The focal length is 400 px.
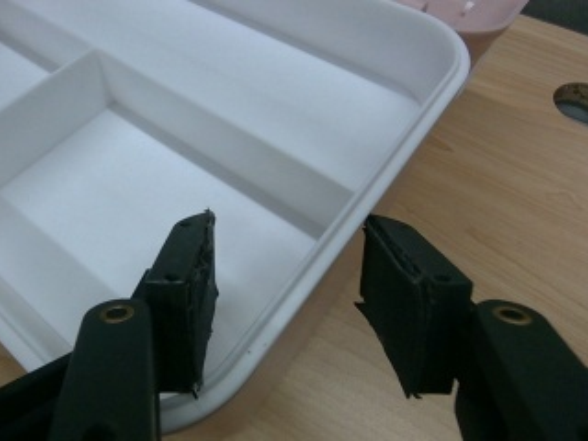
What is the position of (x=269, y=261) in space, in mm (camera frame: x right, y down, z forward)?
(-8, 13, 123)

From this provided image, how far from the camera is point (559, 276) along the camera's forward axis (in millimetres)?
240

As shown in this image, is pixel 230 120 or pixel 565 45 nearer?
pixel 230 120

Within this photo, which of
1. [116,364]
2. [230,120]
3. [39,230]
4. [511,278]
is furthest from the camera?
[511,278]

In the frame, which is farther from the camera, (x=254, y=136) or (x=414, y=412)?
(x=414, y=412)

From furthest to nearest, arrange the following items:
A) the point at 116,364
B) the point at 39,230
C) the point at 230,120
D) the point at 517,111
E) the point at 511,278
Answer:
the point at 517,111 > the point at 511,278 > the point at 230,120 > the point at 39,230 > the point at 116,364

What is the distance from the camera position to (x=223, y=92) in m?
0.154

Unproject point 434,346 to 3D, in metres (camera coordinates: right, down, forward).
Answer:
(0.024, 0.022, 0.072)

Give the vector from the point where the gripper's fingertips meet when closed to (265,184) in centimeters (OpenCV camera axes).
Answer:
(-0.8, -1.9, 2.5)

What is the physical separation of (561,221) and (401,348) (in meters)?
0.232

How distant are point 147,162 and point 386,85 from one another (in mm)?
95

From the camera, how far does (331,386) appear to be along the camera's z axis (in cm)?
20.1

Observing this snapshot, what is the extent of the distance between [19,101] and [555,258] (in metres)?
0.278

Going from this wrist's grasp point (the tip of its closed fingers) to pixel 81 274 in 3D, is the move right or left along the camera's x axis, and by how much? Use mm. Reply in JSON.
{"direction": "left", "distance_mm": 62}

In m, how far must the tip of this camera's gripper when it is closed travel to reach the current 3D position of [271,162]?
0.036

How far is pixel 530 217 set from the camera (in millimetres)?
260

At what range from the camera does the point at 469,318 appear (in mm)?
71

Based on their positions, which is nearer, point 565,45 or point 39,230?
point 39,230

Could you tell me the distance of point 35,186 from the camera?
0.426 feet

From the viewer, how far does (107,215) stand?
4.93 inches

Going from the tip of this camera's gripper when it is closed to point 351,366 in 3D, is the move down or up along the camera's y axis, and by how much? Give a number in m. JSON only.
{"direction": "down", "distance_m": 0.068}

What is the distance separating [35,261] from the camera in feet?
0.379

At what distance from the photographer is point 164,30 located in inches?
6.81

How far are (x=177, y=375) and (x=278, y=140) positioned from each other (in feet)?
0.309

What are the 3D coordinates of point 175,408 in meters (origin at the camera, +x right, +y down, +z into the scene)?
(-0.020, 0.031, 0.064)

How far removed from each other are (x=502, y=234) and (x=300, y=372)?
0.487 feet

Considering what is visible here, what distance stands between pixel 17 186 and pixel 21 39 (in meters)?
0.085
